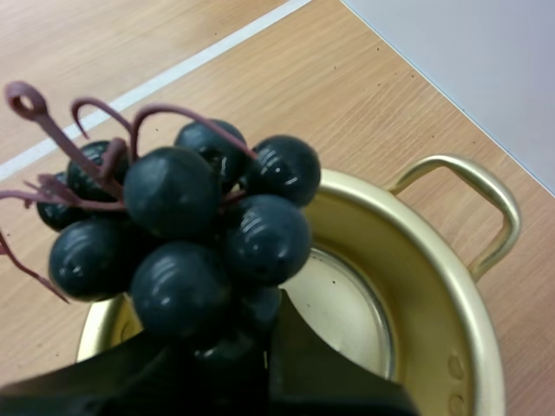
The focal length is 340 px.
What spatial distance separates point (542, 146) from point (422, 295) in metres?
0.14

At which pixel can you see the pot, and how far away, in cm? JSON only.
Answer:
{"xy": [390, 260], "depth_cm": 17.1}

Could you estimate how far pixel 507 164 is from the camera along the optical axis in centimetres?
23.1

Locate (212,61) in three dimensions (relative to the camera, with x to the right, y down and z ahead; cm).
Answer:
(-5.4, -12.0, 26.7)

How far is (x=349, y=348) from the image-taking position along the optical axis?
0.19 m

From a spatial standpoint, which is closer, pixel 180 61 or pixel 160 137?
pixel 160 137

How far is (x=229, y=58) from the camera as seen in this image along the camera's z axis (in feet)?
0.88

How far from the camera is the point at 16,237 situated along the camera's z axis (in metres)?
0.22

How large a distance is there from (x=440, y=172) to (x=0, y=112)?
327mm

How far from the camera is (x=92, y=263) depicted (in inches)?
2.97

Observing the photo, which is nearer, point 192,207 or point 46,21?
point 192,207

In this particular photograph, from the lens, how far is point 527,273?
207 mm

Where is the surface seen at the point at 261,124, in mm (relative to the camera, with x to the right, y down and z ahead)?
(-13, -64, 247)

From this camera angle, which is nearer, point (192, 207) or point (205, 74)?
point (192, 207)

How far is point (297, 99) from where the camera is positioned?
0.25 m

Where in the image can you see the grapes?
[186,234]

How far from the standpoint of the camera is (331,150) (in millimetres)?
238

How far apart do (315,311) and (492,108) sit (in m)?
0.18

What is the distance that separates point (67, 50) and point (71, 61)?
12mm
